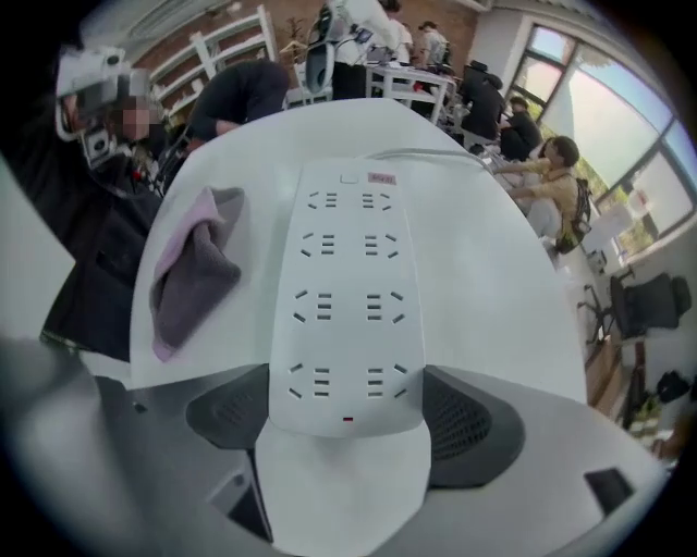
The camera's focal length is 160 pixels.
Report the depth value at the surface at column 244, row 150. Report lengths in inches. approximately 7.2 inches
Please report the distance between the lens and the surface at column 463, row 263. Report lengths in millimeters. approximately 129 millimeters
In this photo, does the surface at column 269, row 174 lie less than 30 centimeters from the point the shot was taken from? yep
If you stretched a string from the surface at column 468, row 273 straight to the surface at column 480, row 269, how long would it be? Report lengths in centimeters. approximately 1.6 centimeters
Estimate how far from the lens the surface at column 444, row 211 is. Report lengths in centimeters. approximately 14.7 centimeters
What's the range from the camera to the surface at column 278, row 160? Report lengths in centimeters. approximately 17.3 centimeters
